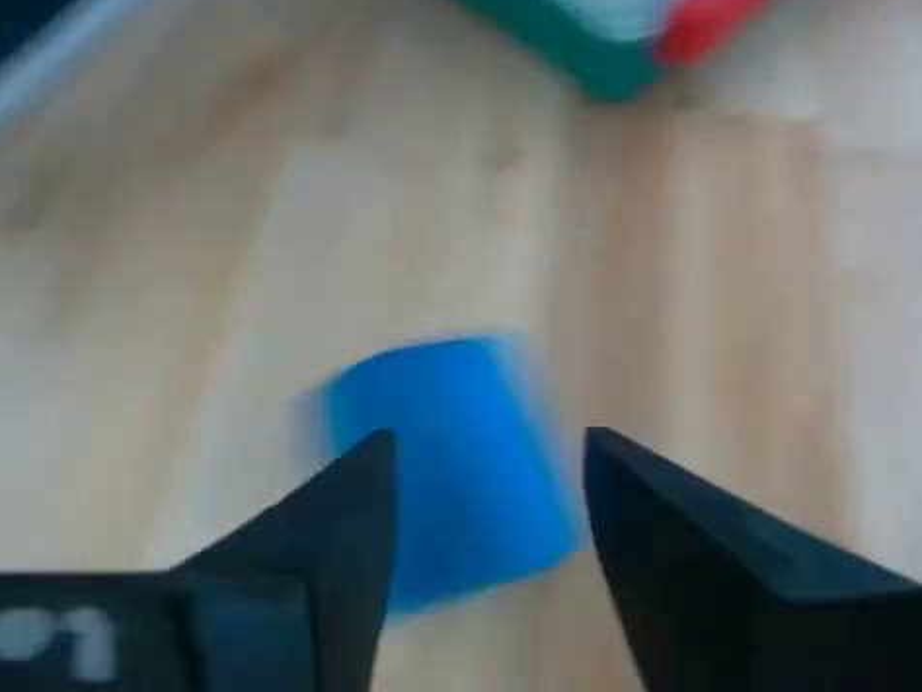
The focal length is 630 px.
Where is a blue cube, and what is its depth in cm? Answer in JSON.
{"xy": [445, 474], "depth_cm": 12.8}
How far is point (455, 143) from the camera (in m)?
0.218
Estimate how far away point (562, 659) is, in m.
0.149
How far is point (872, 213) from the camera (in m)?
0.195
